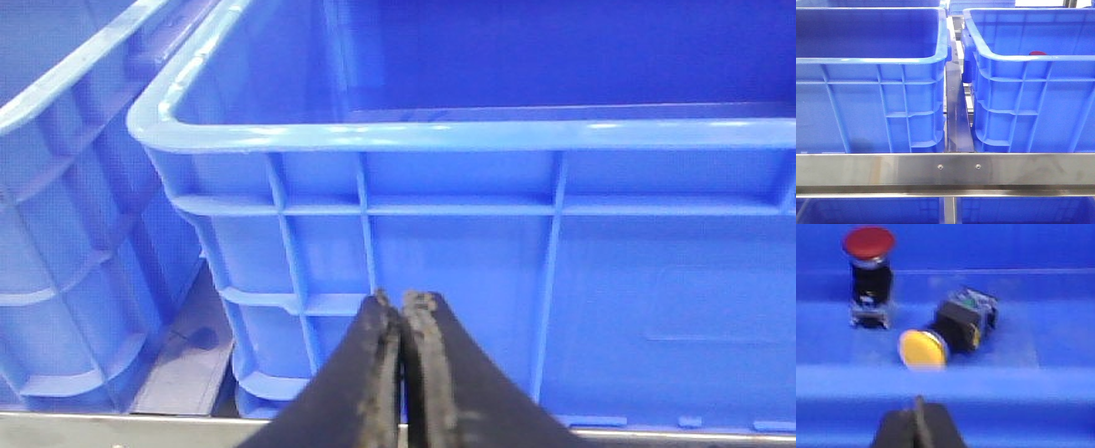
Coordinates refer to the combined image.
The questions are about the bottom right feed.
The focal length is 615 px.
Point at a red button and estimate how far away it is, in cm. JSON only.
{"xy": [869, 246], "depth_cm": 45.0}
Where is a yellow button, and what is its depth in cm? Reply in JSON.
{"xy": [925, 349], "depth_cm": 43.1}
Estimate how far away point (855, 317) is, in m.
0.48
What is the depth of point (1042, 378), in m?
0.20
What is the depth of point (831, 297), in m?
0.53
